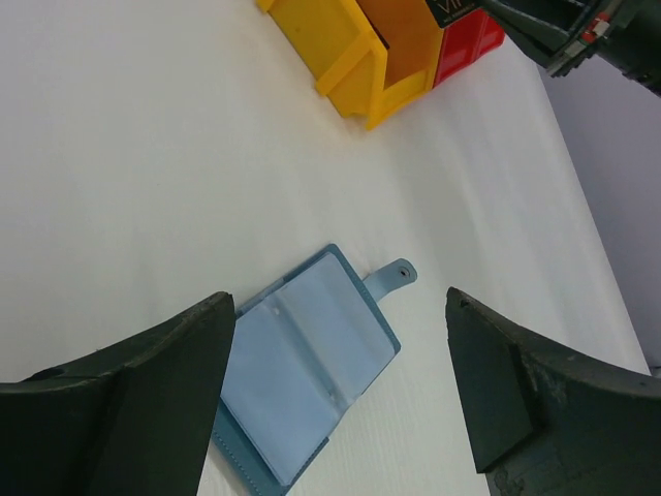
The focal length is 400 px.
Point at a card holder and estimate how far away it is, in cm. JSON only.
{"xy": [315, 340], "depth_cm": 27.8}
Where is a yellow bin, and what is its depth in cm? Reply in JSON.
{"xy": [368, 51], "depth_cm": 31.6}
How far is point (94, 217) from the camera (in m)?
0.23
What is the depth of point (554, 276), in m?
0.52
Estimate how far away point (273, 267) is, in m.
0.29
